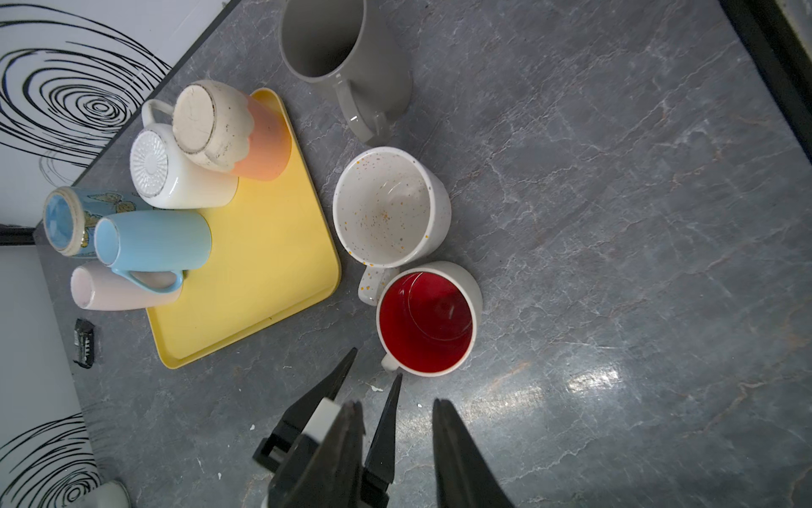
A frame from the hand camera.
If the white mug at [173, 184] and the handle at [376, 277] were packed into a tray keeping their left-to-right order from the photo, which end would the handle go in, right or left?
Right
If this photo is mirrored horizontally, which side of the handle will the white mug be on, right or left?
Right
Scanning the photo bottom row first and moving up, which gets encountered earlier, the white mug or the handle?
The handle
In a list sorted by decreasing x-coordinate, would an object exactly at the image centre come after or before the yellow tray at [272, 269]?
Before
If you kept only the pixel columns with index above width / 2, would the yellow tray at [272, 269] still be visible?
No
